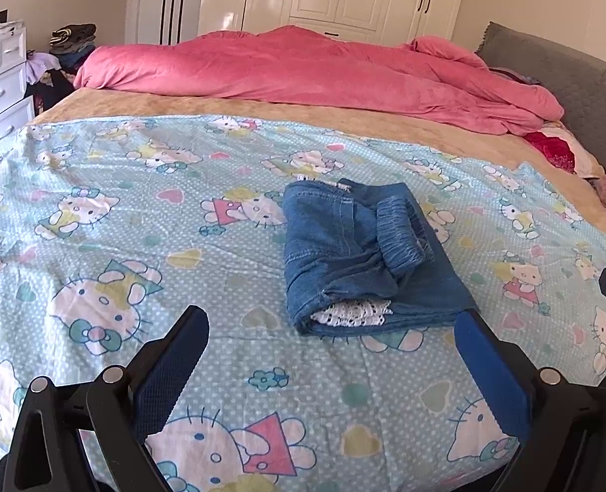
Check: the spot at pixel (264, 190) nearer than 70 centimetres to camera? Return a boolean.
Answer:
true
depth of the spot at pixel (220, 96)
[cm] Roughly is fine.
Answer:
69
depth of the spot at pixel (564, 106)
[cm] Roughly is fine.
Answer:
101
Do you think the spot at pixel (422, 306) or the spot at pixel (412, 96) is closer to the camera?
Answer:
spot at pixel (422, 306)
the depth at the spot at pixel (135, 236) in cm? Roughly is fine.
Answer:
31
how far between the spot at pixel (564, 106) and the spot at pixel (220, 96)
[cm] Roughly is fine.
Answer:
162
Camera distance of the spot at pixel (281, 181) in cm? Roughly is fine.
Answer:
43
